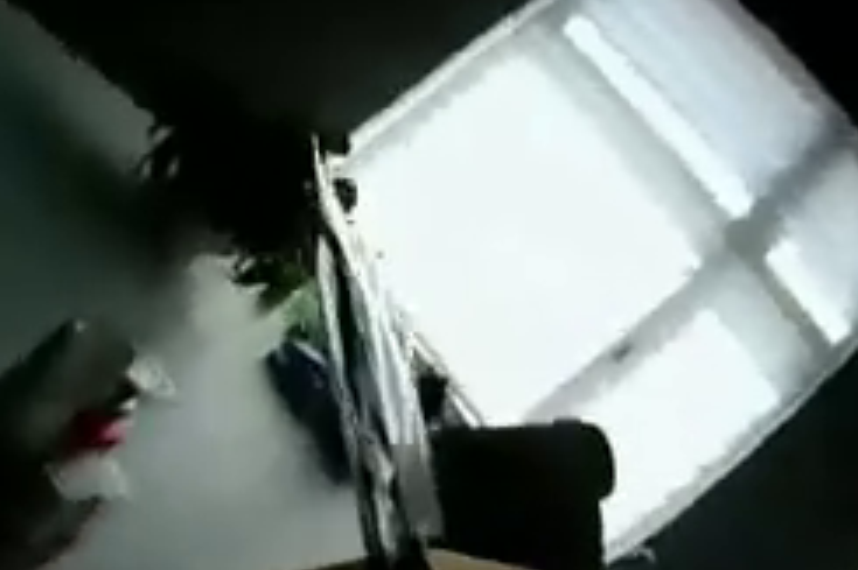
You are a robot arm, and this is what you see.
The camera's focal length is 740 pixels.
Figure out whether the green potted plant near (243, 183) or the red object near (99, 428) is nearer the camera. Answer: the red object
